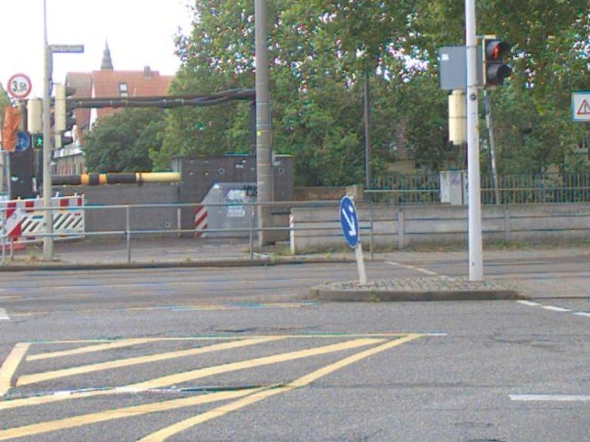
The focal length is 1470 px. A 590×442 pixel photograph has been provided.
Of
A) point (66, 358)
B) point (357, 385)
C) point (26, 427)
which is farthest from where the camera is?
point (66, 358)

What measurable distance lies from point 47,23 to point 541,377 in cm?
1746

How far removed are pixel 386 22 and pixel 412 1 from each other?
3.66ft

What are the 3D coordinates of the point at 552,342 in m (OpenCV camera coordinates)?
(2.26, 1.02, 12.93)

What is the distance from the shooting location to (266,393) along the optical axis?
10.3 metres

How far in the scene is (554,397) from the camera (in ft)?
33.0

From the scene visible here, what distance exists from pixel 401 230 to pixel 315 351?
51.6 feet

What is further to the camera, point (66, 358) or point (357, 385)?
point (66, 358)

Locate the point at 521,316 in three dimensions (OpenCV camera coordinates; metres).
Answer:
(2.32, 0.93, 15.06)

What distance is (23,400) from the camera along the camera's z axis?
400 inches

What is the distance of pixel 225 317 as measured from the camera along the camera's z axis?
50.8 feet

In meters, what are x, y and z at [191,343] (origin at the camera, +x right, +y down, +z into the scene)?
(-0.93, 1.05, 13.38)

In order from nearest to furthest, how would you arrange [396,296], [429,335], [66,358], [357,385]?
[357,385], [66,358], [429,335], [396,296]

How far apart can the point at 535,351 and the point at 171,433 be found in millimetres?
4563

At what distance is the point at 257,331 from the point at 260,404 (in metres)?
4.30

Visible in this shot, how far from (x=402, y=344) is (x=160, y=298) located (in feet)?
19.1

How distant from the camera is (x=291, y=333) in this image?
45.7 ft

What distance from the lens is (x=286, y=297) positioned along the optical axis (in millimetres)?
17616

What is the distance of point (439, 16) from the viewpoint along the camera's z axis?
37.5 metres

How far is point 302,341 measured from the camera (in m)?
13.2

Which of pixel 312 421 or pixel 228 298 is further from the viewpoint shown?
pixel 228 298

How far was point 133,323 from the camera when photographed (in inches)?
597
